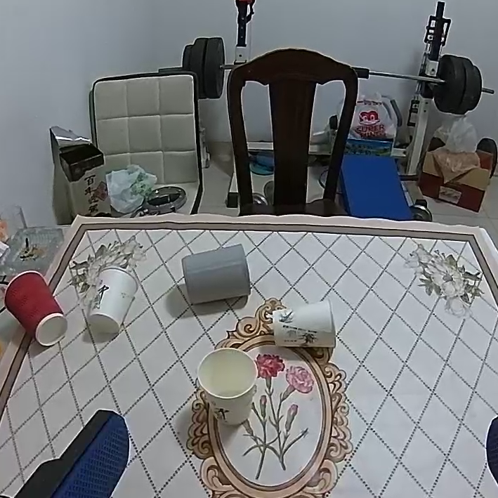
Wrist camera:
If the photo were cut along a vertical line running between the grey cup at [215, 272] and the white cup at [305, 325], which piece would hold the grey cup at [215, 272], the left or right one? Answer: left
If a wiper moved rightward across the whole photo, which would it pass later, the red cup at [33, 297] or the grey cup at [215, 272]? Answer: the grey cup
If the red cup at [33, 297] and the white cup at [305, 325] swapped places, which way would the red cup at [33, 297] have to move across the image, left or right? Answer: right
